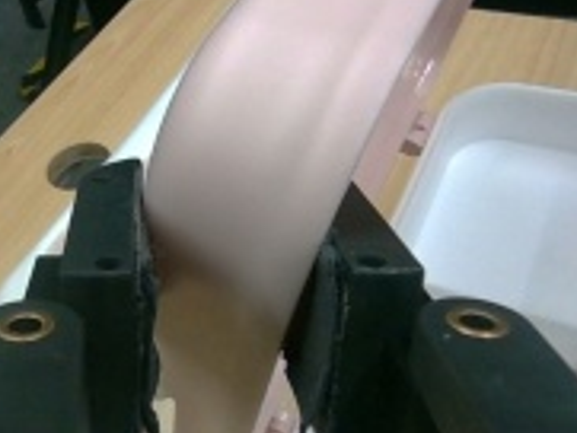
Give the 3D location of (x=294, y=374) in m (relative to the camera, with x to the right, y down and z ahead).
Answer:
(0.001, 0.022, 0.097)

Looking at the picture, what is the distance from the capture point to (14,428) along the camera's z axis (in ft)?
0.19

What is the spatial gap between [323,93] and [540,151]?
0.831 ft

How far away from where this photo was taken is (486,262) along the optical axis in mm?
294

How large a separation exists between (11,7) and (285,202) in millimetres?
2115

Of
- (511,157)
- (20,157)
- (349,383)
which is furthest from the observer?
(20,157)

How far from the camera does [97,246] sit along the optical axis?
82 millimetres

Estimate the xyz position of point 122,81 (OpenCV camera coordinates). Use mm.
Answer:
(-138, -113, 560)

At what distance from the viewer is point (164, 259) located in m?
0.10

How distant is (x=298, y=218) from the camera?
3.43 inches

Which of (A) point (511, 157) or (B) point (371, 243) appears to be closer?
(B) point (371, 243)

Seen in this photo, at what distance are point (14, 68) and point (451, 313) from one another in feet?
6.06

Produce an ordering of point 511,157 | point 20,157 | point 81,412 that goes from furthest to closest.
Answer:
point 20,157 > point 511,157 > point 81,412

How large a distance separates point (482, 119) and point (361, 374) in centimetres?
24.9

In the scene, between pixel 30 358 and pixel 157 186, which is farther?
pixel 157 186

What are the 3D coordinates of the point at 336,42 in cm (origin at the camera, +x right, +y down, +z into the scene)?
(0.5, -2.1, 8.8)

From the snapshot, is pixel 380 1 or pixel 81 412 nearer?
pixel 81 412

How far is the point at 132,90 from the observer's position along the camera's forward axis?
0.55 metres

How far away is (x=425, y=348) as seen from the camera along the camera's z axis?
0.258 ft

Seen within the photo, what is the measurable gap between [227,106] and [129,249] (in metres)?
0.02

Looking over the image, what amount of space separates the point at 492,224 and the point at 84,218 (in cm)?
23.9

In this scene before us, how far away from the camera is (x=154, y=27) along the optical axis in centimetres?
61.2

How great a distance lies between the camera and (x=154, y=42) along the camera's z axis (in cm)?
59.4
